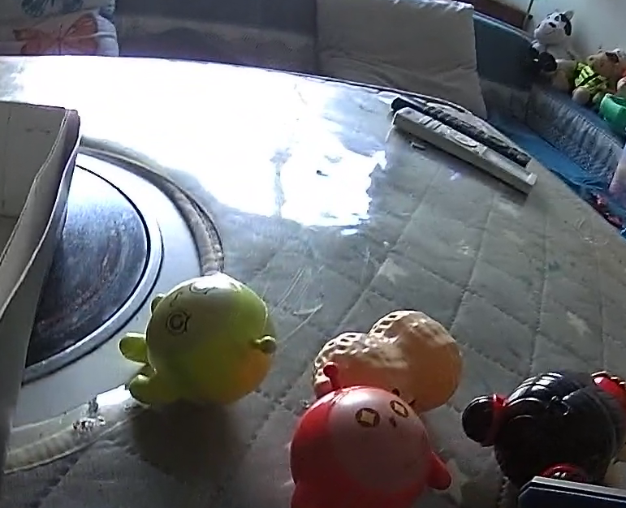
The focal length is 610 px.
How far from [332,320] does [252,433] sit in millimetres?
92

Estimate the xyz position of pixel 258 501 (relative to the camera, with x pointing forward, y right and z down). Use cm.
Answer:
(20.3, -1.9, 8.8)

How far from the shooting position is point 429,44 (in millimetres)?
1994

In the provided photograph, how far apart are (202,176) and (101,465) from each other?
24.2cm

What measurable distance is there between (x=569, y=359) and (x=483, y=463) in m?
0.133

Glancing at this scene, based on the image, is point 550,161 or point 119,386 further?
point 550,161

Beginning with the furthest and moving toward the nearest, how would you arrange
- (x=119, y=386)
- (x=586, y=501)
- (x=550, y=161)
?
(x=550, y=161) → (x=119, y=386) → (x=586, y=501)

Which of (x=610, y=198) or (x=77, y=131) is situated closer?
(x=77, y=131)

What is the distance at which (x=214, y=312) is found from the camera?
0.209 metres

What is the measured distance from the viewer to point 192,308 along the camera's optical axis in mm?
209

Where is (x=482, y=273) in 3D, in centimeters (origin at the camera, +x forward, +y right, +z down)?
(40.5, 11.6, 1.1)

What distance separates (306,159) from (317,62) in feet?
5.343

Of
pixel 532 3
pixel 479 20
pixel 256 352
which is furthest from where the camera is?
pixel 532 3

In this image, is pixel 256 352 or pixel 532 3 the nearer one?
pixel 256 352

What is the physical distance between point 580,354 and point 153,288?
0.264 metres

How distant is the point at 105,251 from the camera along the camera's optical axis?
1.016 feet

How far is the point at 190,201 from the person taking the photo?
0.375 meters

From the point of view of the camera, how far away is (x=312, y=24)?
1.982 m

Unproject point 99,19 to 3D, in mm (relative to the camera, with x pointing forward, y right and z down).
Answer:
(1473, -547, -657)

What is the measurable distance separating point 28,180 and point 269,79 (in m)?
0.402

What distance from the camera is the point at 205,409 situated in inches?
9.14

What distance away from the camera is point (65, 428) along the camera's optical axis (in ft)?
0.670

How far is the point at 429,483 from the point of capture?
0.194 metres
